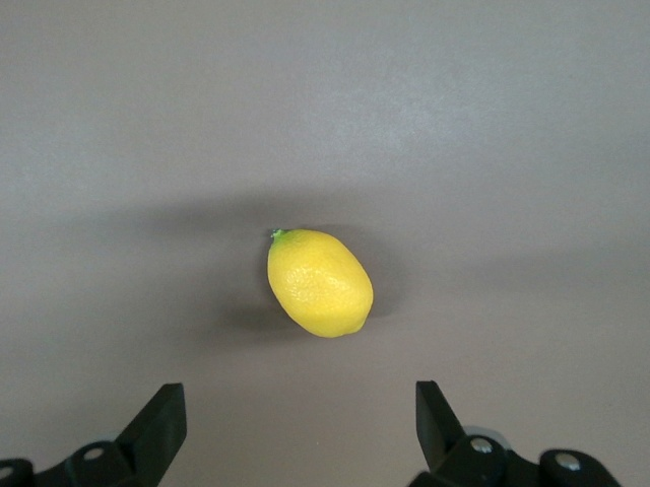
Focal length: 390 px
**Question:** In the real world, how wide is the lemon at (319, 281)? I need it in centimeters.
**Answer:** 7.4cm

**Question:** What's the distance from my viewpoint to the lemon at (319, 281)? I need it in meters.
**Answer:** 0.275m

